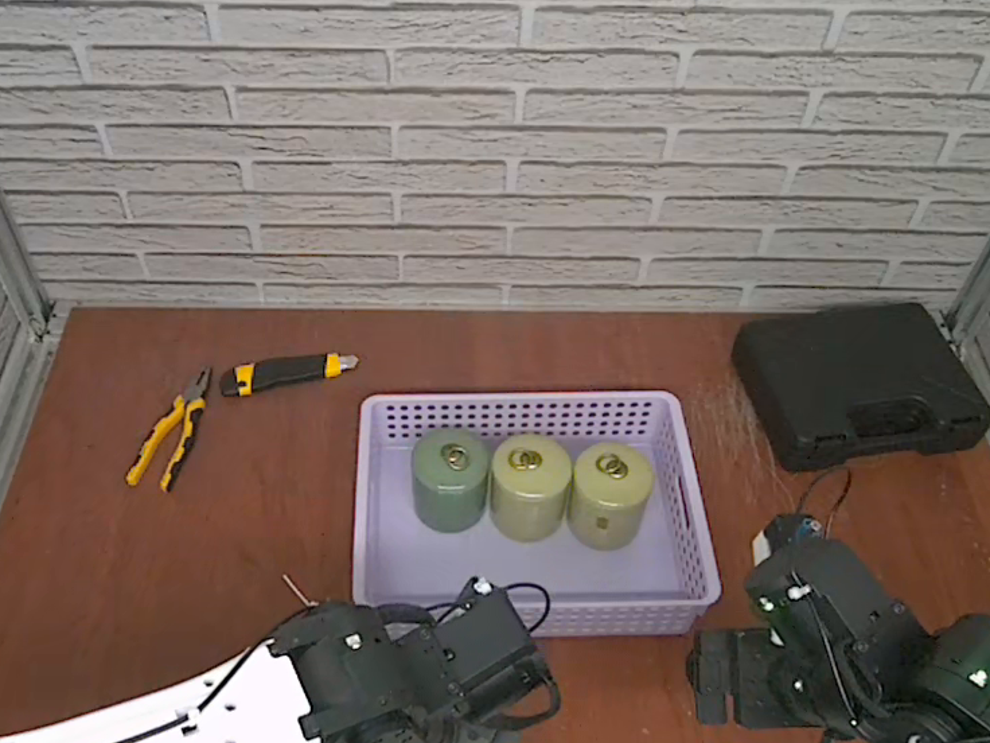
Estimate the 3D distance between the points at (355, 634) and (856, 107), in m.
0.839
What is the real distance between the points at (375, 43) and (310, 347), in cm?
37.2
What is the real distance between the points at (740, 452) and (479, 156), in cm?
44.5
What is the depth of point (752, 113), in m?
1.052
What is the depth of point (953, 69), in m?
1.007
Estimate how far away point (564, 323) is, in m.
1.222
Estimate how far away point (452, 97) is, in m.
1.039
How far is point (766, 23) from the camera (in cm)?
97.3
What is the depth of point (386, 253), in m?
1.205
